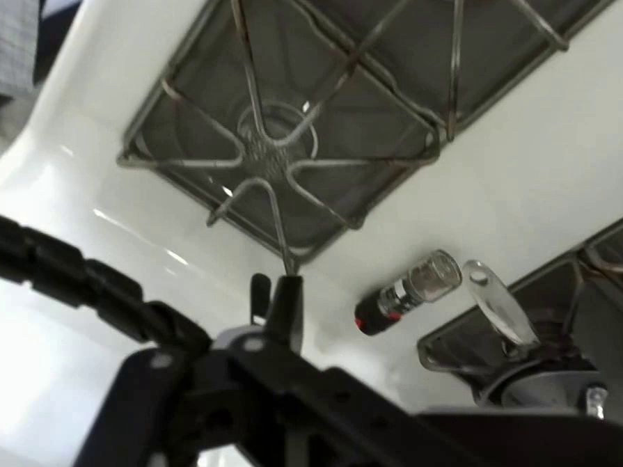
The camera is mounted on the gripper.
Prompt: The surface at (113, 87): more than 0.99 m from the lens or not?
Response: No.

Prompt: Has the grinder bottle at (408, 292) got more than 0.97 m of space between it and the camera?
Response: No.

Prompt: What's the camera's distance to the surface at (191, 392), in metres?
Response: About 0.108 m.

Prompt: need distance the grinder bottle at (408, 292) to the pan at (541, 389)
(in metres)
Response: About 0.170 m.

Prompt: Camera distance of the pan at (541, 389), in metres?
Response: About 0.505 m.

